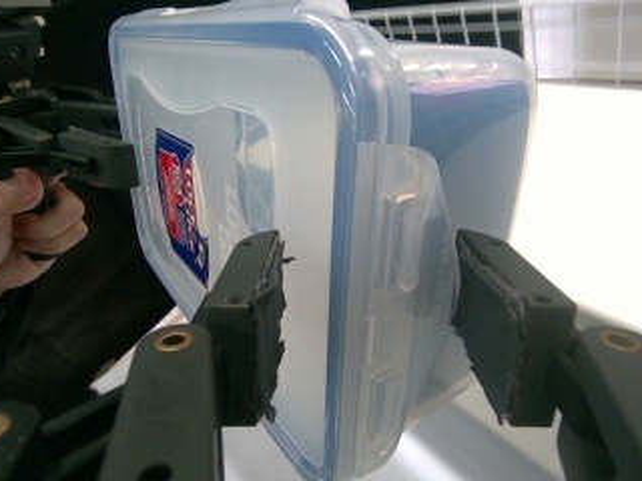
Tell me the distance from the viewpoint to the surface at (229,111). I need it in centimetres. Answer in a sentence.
Seen from the camera, the surface at (229,111) lies at a depth of 13.7 centimetres.
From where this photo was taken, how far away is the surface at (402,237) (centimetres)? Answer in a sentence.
Seen from the camera, the surface at (402,237) lies at a depth of 9.0 centimetres.
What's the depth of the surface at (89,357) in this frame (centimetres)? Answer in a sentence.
Seen from the camera, the surface at (89,357) lies at a depth of 128.5 centimetres.
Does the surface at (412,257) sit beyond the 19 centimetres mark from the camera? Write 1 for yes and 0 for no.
0
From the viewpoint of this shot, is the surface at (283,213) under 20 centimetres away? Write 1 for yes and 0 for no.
1
